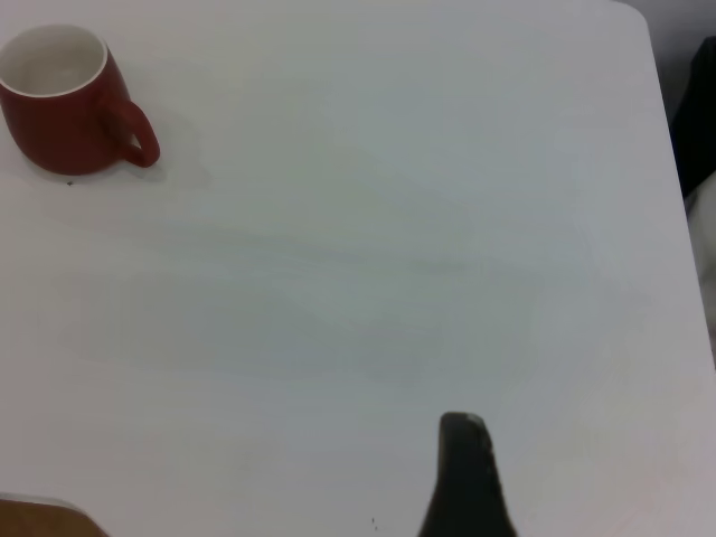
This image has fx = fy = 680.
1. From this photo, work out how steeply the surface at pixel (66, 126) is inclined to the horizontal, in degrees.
88°
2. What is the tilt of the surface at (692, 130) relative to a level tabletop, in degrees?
88°
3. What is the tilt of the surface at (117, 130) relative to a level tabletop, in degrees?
87°
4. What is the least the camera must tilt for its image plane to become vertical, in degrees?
60°
